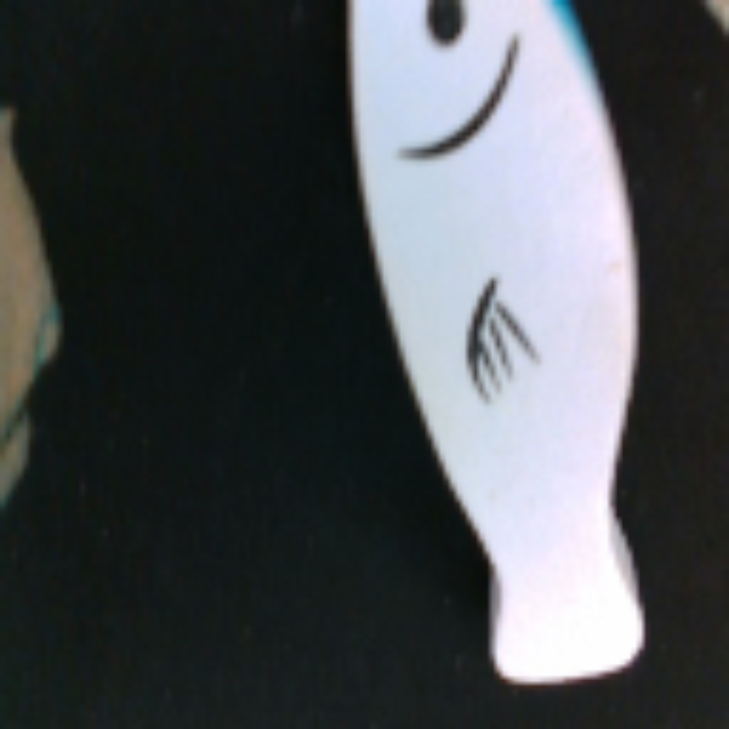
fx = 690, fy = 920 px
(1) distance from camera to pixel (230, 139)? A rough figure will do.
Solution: The range from the camera to pixel (230, 139) is 9 cm.
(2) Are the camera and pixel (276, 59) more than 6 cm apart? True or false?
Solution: true
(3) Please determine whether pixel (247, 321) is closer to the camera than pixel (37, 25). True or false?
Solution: false
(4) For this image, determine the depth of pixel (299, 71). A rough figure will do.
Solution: From the lens, pixel (299, 71) is about 9 cm away.
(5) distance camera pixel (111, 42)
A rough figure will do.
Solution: The depth of pixel (111, 42) is 8 cm.
